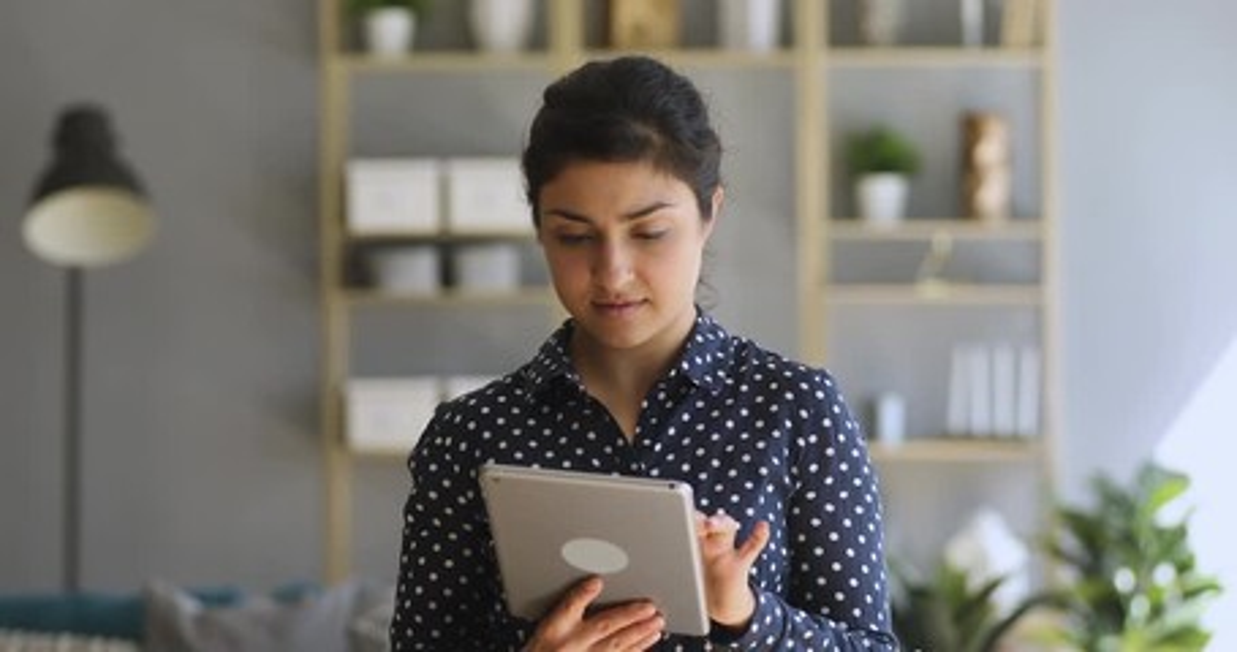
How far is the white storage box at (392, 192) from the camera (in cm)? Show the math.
Edges: (345, 196), (441, 196)
Real size: about 25.6 cm
Size in pixels = 441 - 345 = 96 px
Focal length: about 2330 px
Distance from the camera = focal length * real size / size in pixels = 2330 * 25.6 / 96 = 621.3 cm
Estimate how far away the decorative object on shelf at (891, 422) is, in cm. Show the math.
Edges: (889, 392), (889, 446)
Real size: about 14.5 cm
Size in pixels = 446 - 392 = 54 px
Distance from the camera = focal length * real size / size in pixels = 2330 * 14.5 / 54 = 625.6 cm
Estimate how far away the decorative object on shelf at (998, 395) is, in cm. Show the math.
Edges: (1001, 341), (1001, 437)
Real size: about 25.7 cm
Size in pixels = 437 - 341 = 96 px
Distance from the camera = focal length * real size / size in pixels = 2330 * 25.7 / 96 = 623.8 cm
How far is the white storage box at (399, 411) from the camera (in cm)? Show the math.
Edges: (344, 401), (440, 401)
Real size: about 25.8 cm
Size in pixels = 440 - 344 = 96 px
Distance from the camera = focal length * real size / size in pixels = 2330 * 25.8 / 96 = 626.2 cm
